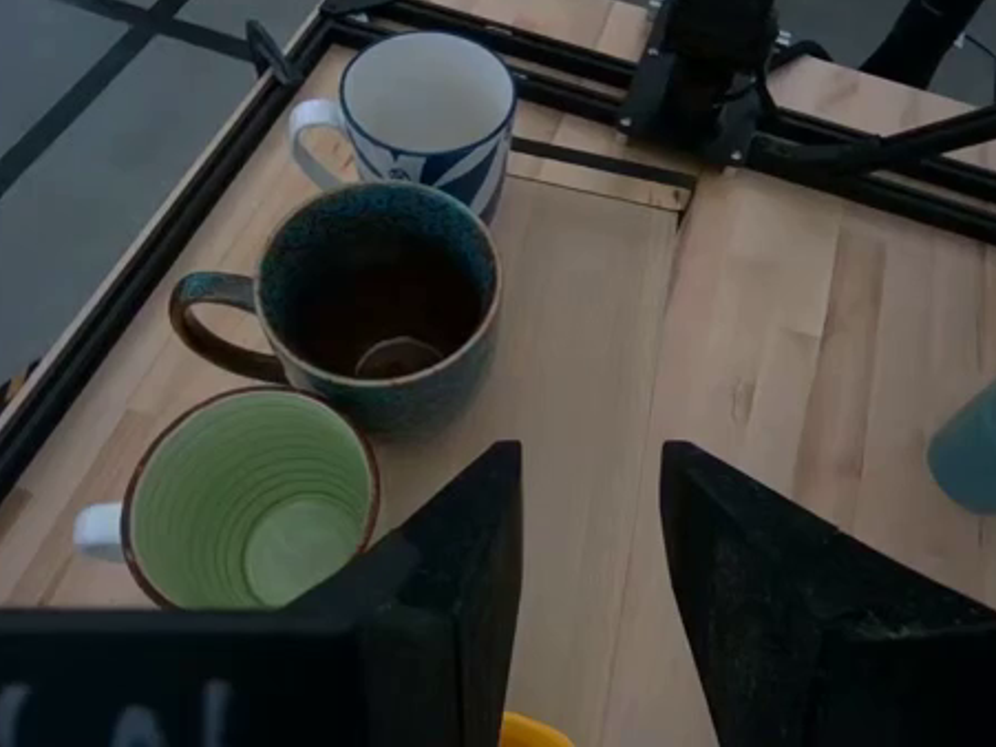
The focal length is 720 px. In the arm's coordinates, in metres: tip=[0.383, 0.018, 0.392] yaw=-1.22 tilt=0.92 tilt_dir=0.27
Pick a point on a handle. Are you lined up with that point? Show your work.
Handle: pixel (206, 286)
Spot straight below the gripper: (493, 731)
Offset right in the image ≈ -0.131 m
Offset up in the image ≈ 0.136 m
Image right, in the arm's axes = (cos(yaw), sin(yaw)) = (cos(-1.22), sin(-1.22)) = (0.344, -0.939)
Image up, in the arm's axes = (-sin(yaw), cos(yaw)) = (0.939, 0.344)
Move = offset right × image right + offset up × image up = -0.131 × (0.344, -0.939) + 0.136 × (0.939, 0.344) = (0.083, 0.170) m
New position = tip + move = (0.383, 0.018) + (0.083, 0.170) = (0.466, 0.188) m
Distance to move = √(0.083² + 0.170²) = 0.189 m
Lined up (within 0.02 m)? 0.189 ≥ 0.02, so no
